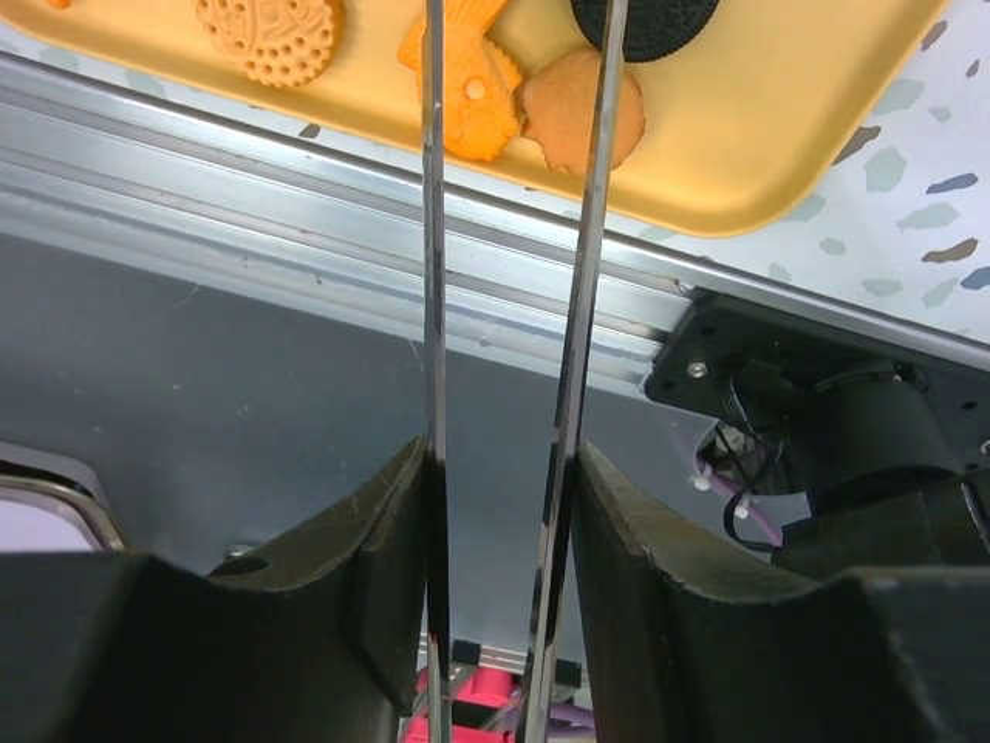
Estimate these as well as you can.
how far forward must the claw go to be level with the black disc
Report lengths in centimeters. No need to be exact. Reply in plain English.
Only counting the approach direction, the black disc is forward of the fingertip plane by 12 cm.
On which side, left or right, of the fingers is the black disc? Reply in plain English.
For alignment with the black disc, the direction of travel is right.
How far are the pincers' tips from the patterned round biscuit located at x=280, y=39 in centimeters? No need to be exact. Reply in plain English.
From the fingertips, the distance to the patterned round biscuit located at x=280, y=39 comes to 16 cm.
